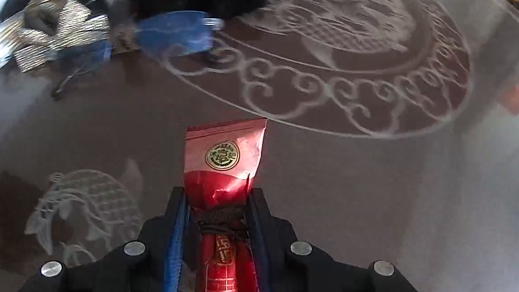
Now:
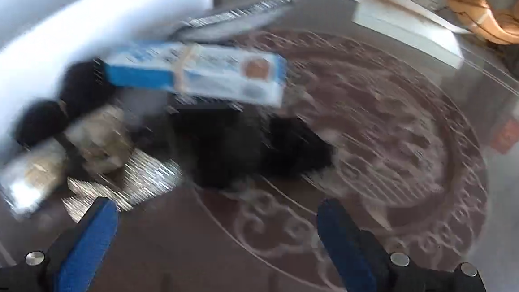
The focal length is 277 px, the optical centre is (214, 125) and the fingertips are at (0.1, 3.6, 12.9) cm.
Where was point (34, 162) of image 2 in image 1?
[6, 26]
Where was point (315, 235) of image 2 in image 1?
[243, 61]
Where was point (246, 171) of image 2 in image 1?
[178, 8]
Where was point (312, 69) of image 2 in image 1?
out of view
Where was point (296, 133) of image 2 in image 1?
out of view
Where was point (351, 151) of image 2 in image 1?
[297, 4]
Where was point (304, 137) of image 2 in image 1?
out of view
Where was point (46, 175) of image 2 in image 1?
[12, 34]
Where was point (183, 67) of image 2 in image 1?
out of view
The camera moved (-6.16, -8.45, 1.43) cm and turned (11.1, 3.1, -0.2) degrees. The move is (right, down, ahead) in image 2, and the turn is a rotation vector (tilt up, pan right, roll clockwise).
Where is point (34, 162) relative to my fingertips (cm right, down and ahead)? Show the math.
Match in image 1: (6, 26)
Lens distortion: too large to triangulate
Depth by eye ≈ 18.3 cm
Right of the camera ≈ -14.2 cm
Down from the camera ≈ 2.9 cm
From the fingertips = (right, down, depth) − fingertips = (-14.2, 2.9, 18.3) − (0.1, 3.6, 12.9) = (-14.3, -0.7, 5.4) cm
Between the fingers? no
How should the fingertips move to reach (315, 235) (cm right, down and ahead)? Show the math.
Match in image 1: (243, 61)
Lens distortion: too large to triangulate
Depth by eye ≈ 17.6 cm
Right of the camera ≈ 7.1 cm
Down from the camera ≈ 7.8 cm
From the fingertips = (right, down, depth) − fingertips = (7.1, 7.8, 17.6) − (0.1, 3.6, 12.9) = (7.0, 4.2, 4.7) cm
Between the fingers? no
